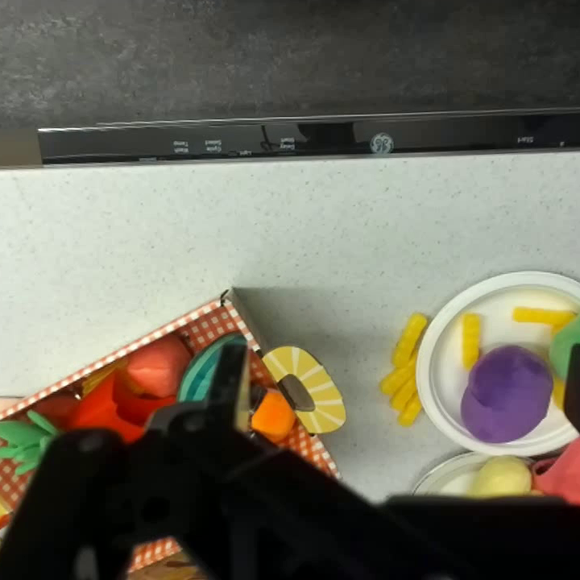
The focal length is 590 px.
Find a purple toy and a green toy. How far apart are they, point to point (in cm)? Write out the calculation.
Purple toy: pixel (506, 399), depth: about 46.9 cm
Green toy: pixel (26, 436), depth: about 46.5 cm
Gap in the image plane: about 38.0 cm
Depth gap = 46.9 - 46.5 = 0.4 cm
Distance = sqrt(gap in the image plane^2 + depth gap^2) = sqrt(38.0^2 + 0.4^2) = 38.0 cm
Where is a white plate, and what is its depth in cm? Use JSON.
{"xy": [548, 291], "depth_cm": 49.2}
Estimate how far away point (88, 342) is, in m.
0.552
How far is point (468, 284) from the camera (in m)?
0.504
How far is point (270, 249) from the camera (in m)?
0.507
